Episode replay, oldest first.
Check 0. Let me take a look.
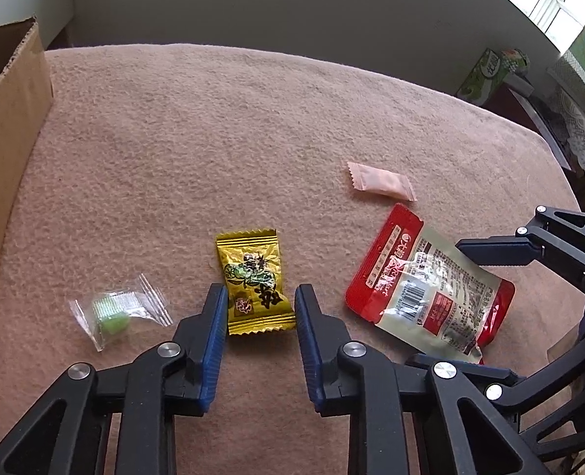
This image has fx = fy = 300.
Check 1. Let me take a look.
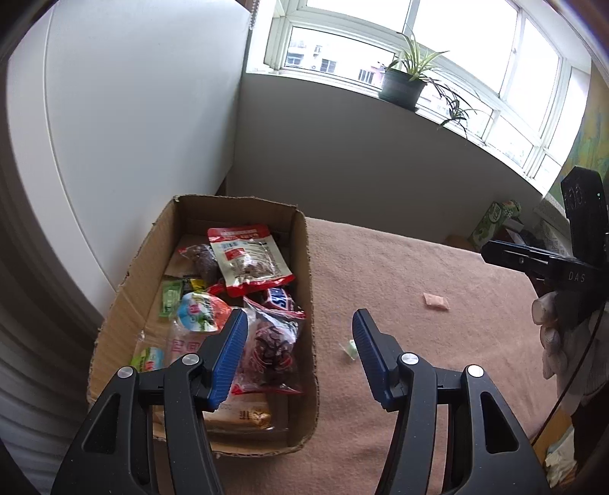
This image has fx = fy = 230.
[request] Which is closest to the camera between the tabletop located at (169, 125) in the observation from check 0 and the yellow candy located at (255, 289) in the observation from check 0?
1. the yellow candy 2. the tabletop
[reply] 1
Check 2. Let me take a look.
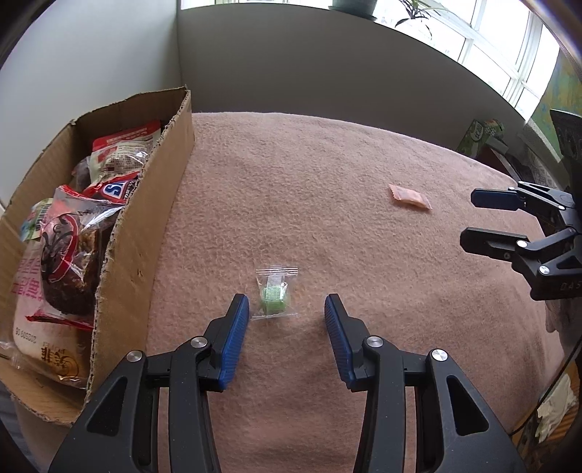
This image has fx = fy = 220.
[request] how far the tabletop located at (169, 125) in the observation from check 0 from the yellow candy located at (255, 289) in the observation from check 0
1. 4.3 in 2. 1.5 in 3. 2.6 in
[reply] 1
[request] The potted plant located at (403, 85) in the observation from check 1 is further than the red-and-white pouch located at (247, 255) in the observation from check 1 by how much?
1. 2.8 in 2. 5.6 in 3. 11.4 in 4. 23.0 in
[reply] 3
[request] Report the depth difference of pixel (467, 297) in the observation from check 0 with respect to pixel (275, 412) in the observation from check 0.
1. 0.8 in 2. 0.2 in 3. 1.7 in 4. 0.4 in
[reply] 3
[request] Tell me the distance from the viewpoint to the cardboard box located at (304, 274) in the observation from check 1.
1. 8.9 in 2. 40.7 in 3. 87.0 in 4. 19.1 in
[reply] 1
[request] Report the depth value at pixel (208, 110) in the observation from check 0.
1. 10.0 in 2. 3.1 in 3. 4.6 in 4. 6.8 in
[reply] 4
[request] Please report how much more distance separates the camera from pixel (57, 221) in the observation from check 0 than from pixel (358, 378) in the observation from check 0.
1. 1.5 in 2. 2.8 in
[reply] 1
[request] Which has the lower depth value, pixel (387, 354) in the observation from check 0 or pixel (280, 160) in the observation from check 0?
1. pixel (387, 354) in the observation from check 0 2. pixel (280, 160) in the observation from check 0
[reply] 1
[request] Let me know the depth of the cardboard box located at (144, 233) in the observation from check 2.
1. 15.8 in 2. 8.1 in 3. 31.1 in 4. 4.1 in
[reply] 4
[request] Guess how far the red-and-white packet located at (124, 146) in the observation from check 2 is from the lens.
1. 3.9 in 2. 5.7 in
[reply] 2
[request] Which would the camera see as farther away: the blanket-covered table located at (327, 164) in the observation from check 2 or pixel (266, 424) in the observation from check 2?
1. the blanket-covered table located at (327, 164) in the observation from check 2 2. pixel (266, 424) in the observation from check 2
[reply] 1
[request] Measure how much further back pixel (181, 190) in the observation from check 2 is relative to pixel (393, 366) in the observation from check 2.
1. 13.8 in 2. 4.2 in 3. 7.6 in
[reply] 2
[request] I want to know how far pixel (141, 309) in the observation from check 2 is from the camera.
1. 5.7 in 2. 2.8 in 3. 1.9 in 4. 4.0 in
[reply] 4
